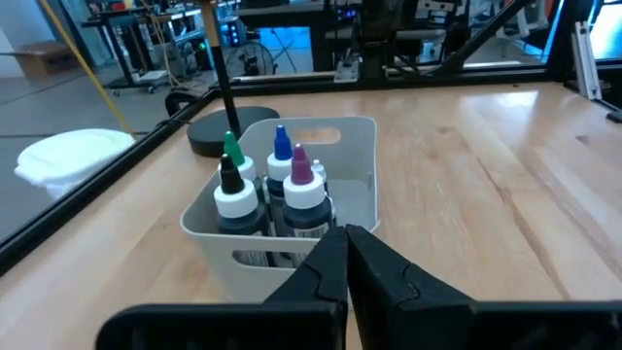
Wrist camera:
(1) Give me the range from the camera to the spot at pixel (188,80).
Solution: 4149 mm
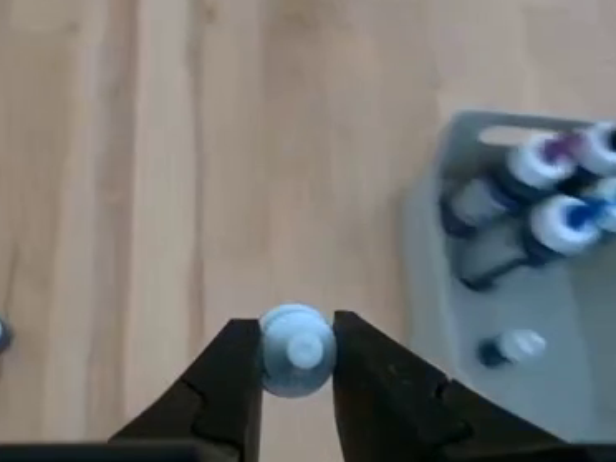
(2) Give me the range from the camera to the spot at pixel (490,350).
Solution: 362 mm
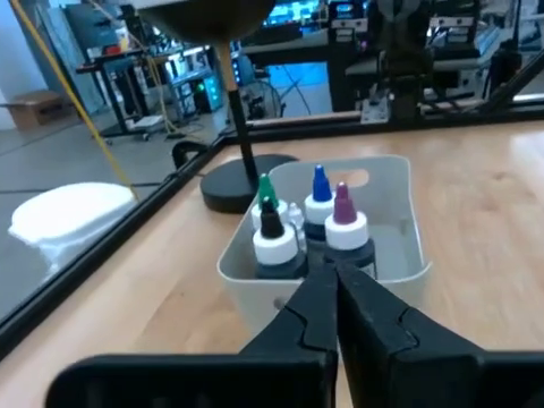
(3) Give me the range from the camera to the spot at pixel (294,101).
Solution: 3410 mm
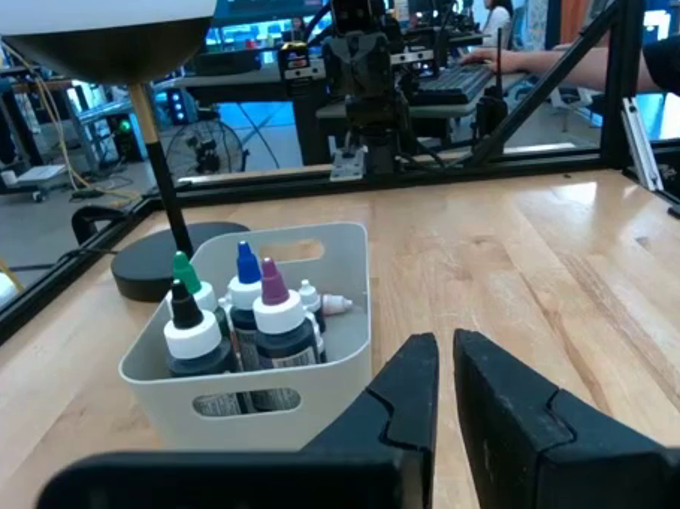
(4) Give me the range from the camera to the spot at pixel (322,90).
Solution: 1119 mm
